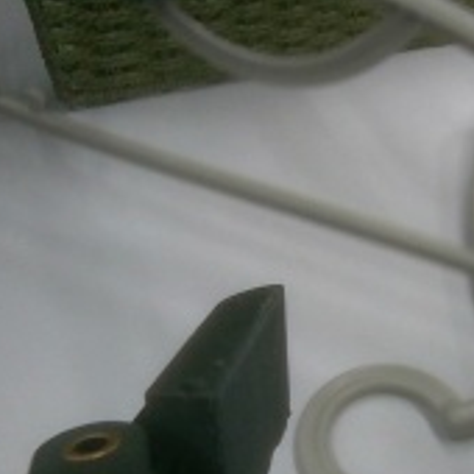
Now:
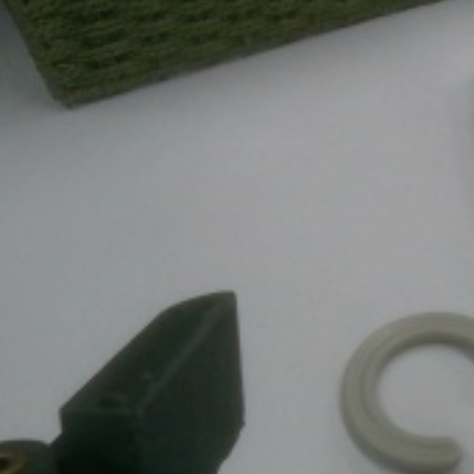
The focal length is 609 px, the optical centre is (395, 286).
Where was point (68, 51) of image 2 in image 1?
[77, 57]
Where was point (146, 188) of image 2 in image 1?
[137, 202]
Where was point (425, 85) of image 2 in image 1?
[419, 130]
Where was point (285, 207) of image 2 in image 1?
[268, 239]
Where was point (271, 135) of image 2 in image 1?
[265, 163]
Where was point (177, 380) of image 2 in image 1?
on the gripper
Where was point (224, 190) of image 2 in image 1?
[212, 215]
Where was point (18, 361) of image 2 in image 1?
out of view
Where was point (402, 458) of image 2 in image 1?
out of view
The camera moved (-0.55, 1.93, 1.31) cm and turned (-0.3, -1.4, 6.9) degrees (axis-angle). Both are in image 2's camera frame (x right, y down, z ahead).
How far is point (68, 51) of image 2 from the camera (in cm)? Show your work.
Same point in image 1: (77, 57)
Lens distortion: small
Without the rotation = (77, 57) rotated by (0.3, 1.4, -6.9) degrees = (70, 95)
Disparity in y = 95 - 51 = 44 px
Pixels from centre = 95 - 286 = -191 px
Depth = (focal length * move down - pixels from centre * move ahead) / disparity = (609 * 1.93 - (-191) * 1.31) / 44 = (1175.37 - (-250.21)) / 44 = 1425.58 / 44 = 32.4 cm
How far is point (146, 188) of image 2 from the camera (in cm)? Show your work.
Same point in image 1: (137, 202)
Lens distortion: small
Without the rotation = (137, 202) rotated by (0.3, 1.4, -6.9) degrees = (146, 230)
Disparity in y = 230 - 188 = 42 px
Pixels from centre = 230 - 286 = -56 px
Depth = (focal length * move down - pixels from centre * move ahead) / disparity = (609 * 1.93 - (-56) * 1.31) / 42 = (1175.37 - (-73.36)) / 42 = 1248.73 / 42 = 29.7 cm
